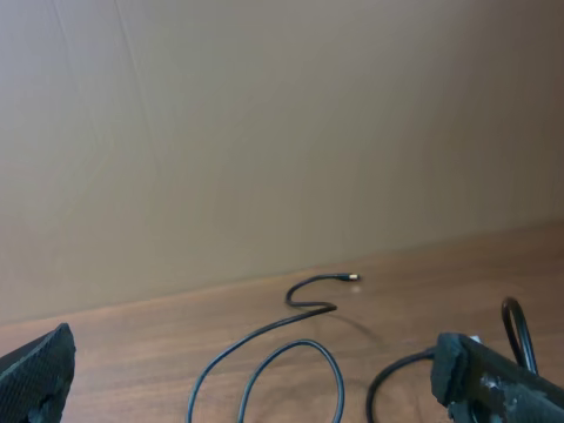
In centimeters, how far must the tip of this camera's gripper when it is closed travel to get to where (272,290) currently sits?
52.1

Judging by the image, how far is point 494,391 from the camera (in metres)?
0.08

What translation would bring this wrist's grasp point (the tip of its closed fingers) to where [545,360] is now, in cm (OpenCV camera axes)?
(24.9, 10.3, 26.9)

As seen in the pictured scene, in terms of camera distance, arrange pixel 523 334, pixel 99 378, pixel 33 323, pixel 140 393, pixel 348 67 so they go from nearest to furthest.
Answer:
pixel 523 334, pixel 140 393, pixel 99 378, pixel 348 67, pixel 33 323

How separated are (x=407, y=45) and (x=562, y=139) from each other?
277 mm

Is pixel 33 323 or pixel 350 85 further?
pixel 33 323

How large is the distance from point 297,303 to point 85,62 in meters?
0.48

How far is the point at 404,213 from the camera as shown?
62.9cm

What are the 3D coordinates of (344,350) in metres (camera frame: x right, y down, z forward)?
(0.070, 0.157, 0.434)

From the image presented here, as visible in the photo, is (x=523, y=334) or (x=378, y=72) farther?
(x=378, y=72)

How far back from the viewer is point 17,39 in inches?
21.51

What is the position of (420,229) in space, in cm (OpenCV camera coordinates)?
(22.5, 3.0, 63.7)

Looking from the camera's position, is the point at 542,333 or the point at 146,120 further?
the point at 146,120

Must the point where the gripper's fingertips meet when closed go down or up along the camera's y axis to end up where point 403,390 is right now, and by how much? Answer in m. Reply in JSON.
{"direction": "down", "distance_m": 0.134}

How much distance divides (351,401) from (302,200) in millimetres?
329

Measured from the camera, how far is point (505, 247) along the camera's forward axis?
578mm

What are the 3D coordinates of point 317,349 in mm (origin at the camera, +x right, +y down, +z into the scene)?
(41, 160, 445)

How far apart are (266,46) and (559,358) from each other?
504mm

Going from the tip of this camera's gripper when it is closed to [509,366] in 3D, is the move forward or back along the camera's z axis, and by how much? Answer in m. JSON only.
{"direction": "back", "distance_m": 0.018}

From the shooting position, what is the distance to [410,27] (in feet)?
1.79

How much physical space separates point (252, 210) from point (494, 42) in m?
0.43

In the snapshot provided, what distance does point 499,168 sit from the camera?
60.7 cm

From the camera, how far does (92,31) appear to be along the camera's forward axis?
544 mm

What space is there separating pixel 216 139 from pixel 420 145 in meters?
0.32

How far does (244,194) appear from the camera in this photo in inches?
24.52

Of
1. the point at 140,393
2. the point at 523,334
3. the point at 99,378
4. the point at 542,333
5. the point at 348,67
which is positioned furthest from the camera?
the point at 348,67

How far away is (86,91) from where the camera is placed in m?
0.57
